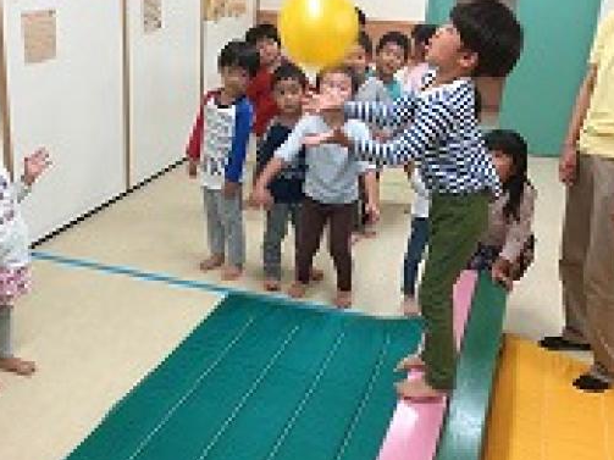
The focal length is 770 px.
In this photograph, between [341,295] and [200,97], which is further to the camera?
[200,97]

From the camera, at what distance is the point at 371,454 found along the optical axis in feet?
8.27

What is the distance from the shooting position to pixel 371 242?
4.54 meters

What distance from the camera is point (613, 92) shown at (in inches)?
109

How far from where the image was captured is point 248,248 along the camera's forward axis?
4354mm

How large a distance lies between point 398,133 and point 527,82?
4.65m

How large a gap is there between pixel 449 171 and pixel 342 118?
0.36 metres

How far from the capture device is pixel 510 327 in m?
3.63

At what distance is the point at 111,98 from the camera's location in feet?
15.3

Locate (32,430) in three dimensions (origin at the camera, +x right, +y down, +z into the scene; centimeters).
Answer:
(-93, 68, 255)

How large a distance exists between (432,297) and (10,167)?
2.39 m

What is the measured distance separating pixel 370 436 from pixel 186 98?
3710 mm

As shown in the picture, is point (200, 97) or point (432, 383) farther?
point (200, 97)

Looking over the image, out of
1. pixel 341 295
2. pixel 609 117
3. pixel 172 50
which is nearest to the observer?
pixel 609 117

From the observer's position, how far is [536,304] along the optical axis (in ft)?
12.8

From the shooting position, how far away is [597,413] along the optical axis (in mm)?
2831

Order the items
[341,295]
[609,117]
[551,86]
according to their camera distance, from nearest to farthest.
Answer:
[609,117] → [341,295] → [551,86]

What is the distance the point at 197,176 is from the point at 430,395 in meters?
1.84

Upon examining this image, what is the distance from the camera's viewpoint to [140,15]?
4.86 m

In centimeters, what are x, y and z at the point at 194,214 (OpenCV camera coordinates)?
(-71, -10, 482)

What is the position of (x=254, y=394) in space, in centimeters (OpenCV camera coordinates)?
(-19, 61, 282)

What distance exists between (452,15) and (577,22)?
4.71 meters
